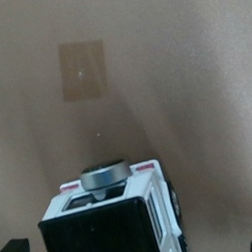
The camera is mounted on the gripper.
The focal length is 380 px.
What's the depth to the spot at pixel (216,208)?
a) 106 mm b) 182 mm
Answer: b
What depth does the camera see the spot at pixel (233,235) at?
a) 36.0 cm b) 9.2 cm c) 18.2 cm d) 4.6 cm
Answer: c
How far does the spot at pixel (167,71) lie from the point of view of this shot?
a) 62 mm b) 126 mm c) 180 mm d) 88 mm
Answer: c
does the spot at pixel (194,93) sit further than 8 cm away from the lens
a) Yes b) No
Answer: a
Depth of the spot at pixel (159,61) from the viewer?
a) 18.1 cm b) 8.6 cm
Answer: a
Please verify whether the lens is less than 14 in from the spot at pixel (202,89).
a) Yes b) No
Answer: a
